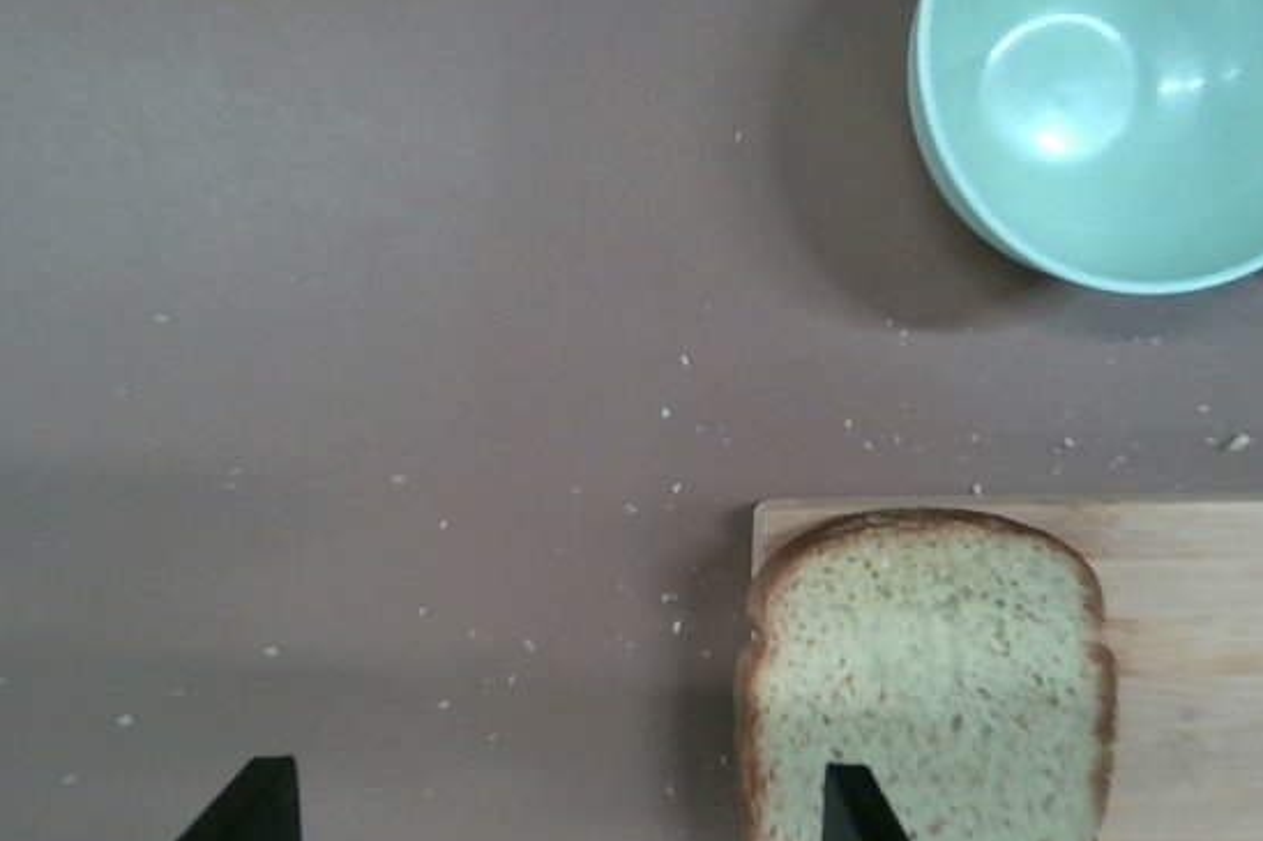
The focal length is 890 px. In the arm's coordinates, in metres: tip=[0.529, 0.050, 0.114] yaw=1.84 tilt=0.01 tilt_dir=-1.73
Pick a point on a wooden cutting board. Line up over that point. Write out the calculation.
Wooden cutting board: pixel (1229, 835)
Where the gripper would land: (592, 606)
Error right in the image ≈ 0.201 m
Error up in the image ≈ -0.074 m
Image right, in the arm's axes = (cos(yaw), sin(yaw)) = (cos(1.84), sin(1.84)) = (-0.266, 0.964)
Image up, in the arm's axes = (-sin(yaw), cos(yaw)) = (-0.964, -0.266)
Move = error right · image right + error up · image up = 0.201 · (-0.266, 0.964) + (-0.074) · (-0.964, -0.266) = (0.018, 0.213) m
Goal = tip + move = (0.529, 0.050) + (0.018, 0.213) = (0.547, 0.263) m
Length of the move = √(0.018² + 0.213²) = 0.214 m
Already lined up (within 0.02 m)? 0.214 ≥ 0.02, so no
